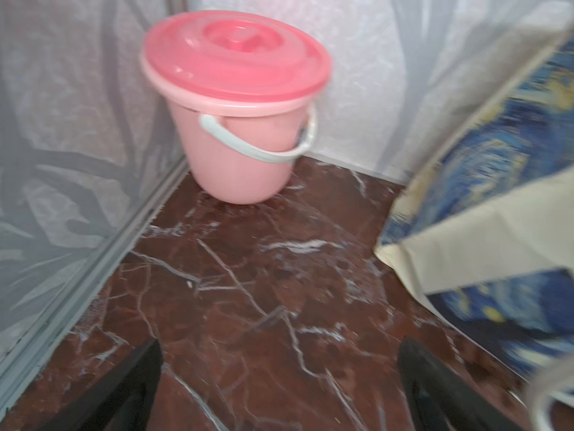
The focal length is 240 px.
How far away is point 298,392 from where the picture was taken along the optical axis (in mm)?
257

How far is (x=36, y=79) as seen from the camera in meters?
0.233

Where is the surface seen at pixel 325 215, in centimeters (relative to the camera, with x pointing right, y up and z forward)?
(6.2, 0.0, 39.5)

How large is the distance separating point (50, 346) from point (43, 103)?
244mm

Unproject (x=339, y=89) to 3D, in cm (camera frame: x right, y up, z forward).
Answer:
(8.7, 19.7, 40.5)

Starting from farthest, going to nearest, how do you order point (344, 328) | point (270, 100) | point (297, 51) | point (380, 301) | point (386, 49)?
1. point (386, 49)
2. point (380, 301)
3. point (344, 328)
4. point (297, 51)
5. point (270, 100)

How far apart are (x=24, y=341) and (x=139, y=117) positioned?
0.314 m

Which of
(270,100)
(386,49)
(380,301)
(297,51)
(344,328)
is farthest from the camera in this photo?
(386,49)

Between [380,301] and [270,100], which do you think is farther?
[380,301]

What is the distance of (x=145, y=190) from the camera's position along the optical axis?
42.8 centimetres

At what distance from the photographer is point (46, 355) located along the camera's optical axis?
0.244 meters

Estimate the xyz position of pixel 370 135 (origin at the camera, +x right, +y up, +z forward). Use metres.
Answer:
(0.152, 0.137, 0.447)

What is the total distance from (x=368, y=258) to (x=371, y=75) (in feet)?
0.864

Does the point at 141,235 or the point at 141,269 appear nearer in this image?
the point at 141,269

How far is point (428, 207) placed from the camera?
0.321 meters

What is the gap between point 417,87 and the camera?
0.374 metres

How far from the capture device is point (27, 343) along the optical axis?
0.268m

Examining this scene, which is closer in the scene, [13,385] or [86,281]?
[13,385]

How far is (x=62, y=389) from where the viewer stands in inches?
9.08

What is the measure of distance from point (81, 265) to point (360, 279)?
40.5 centimetres

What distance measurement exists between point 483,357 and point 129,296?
439mm

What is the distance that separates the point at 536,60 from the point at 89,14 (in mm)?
481

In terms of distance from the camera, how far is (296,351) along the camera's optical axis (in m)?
0.279
